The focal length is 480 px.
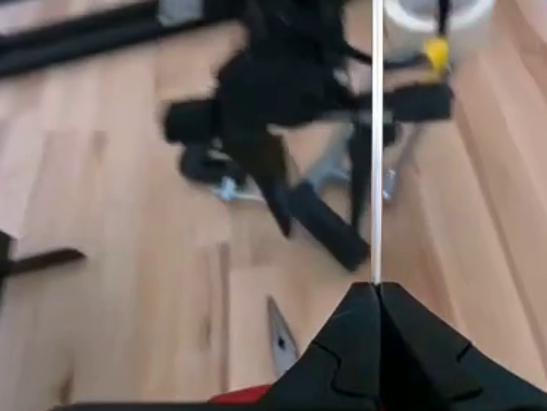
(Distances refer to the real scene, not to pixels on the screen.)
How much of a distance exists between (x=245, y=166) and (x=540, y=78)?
31.8cm

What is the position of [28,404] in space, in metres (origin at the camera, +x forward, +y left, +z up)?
(0.397, 0.192, -0.158)

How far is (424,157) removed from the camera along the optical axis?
16.70 inches

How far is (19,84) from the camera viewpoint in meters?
0.672

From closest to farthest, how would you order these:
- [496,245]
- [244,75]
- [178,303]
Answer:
[244,75], [496,245], [178,303]

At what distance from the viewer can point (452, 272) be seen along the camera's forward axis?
35.4 centimetres

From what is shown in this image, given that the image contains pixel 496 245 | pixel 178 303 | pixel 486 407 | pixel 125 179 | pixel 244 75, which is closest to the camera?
pixel 486 407

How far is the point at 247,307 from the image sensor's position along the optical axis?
0.390 metres

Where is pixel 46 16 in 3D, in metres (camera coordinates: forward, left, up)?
(0.737, 0.319, 0.268)

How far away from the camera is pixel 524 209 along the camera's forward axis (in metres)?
0.366

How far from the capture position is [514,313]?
1.056 ft

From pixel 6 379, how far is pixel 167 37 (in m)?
0.433

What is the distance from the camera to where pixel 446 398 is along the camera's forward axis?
57 millimetres

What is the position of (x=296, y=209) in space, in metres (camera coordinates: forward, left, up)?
(0.411, -0.021, -0.003)

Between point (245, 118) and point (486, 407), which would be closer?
point (486, 407)

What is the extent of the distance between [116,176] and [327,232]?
25.1cm

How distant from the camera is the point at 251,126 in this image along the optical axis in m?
0.308

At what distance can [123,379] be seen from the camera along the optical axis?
1.263ft

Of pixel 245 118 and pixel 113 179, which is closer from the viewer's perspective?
pixel 245 118

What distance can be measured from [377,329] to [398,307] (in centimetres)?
1.1

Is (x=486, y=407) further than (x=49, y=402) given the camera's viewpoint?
No

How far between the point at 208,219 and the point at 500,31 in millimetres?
365

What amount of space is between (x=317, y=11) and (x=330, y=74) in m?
0.035
